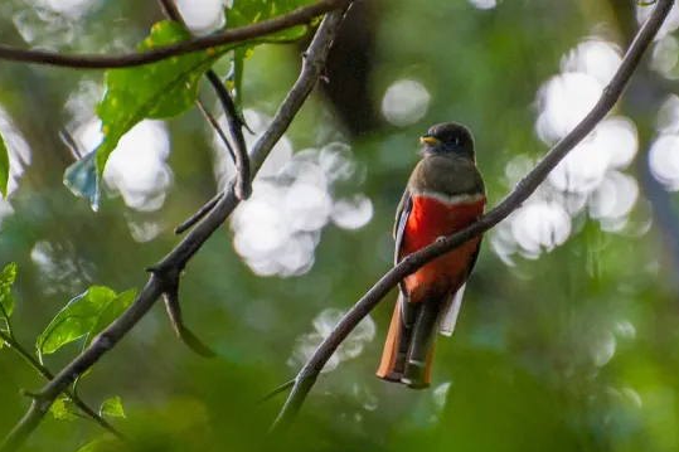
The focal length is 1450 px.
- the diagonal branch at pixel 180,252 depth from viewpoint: 1.35m
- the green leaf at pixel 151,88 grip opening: 0.06m
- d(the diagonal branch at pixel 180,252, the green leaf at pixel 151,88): 0.17m
